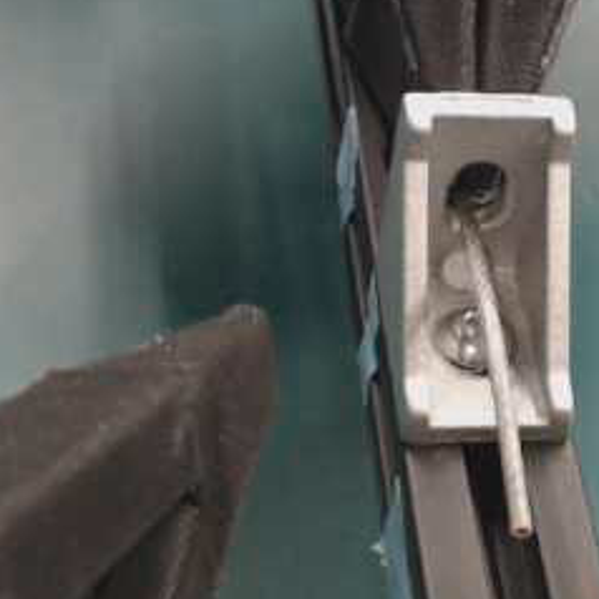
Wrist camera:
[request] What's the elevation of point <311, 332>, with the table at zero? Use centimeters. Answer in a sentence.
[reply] Point <311, 332> is 0.0cm above the table.
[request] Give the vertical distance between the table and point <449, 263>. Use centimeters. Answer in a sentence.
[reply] Relative to the table, the height of point <449, 263> is 4.4cm.
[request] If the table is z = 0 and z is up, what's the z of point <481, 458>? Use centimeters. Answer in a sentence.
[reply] Point <481, 458> is 3.4cm above the table.
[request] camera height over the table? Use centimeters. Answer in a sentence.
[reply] The lens's height over the table is 17.4cm.
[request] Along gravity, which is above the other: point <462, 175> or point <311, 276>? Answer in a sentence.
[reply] Of point <462, 175> and point <311, 276>, point <462, 175> is higher.
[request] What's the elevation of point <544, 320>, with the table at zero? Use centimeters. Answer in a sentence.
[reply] Relative to the table, the height of point <544, 320> is 4.5cm.
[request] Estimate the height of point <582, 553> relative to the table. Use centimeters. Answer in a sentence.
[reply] Measured up from the table, point <582, 553> is at 3.7cm.
